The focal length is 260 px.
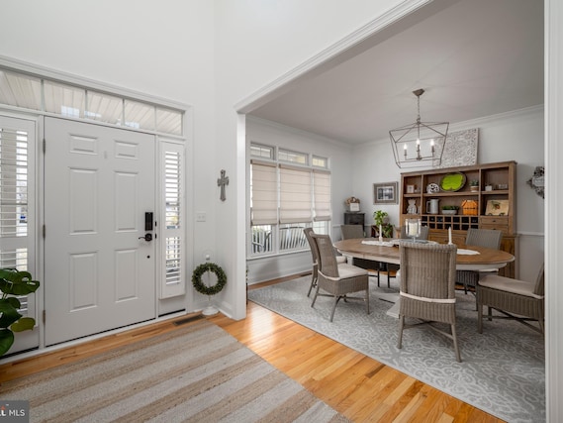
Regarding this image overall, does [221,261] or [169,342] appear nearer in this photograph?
[169,342]

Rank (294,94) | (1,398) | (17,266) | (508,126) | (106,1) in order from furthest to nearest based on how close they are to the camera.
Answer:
(508,126), (294,94), (106,1), (17,266), (1,398)

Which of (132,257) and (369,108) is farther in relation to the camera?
(369,108)

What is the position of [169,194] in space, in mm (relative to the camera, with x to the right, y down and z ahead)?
(-1301, -196, 3012)

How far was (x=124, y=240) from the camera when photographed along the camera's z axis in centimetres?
274

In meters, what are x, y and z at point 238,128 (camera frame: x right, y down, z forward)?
(-0.49, -0.95, 2.99)

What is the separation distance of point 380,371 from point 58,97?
3.75 meters

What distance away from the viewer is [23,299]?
88.5 inches

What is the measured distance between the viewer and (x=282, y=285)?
4.41 m

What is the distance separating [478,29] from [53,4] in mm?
3860

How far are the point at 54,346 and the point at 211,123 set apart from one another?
9.24ft

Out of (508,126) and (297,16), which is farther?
(508,126)

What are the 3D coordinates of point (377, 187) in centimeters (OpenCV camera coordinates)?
(223, -55, 613)

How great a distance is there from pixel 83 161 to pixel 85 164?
0.10 feet

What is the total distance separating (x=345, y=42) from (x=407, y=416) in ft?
8.24

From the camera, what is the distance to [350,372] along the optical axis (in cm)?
206

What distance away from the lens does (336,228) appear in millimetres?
6197

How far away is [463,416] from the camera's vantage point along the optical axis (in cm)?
163

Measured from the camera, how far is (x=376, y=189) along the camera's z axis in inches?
242

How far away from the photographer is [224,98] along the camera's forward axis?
10.4ft

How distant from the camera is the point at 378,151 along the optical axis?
6.13 m

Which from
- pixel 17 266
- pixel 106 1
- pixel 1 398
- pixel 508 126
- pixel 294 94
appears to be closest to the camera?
pixel 1 398

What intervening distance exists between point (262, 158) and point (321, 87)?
1730 millimetres
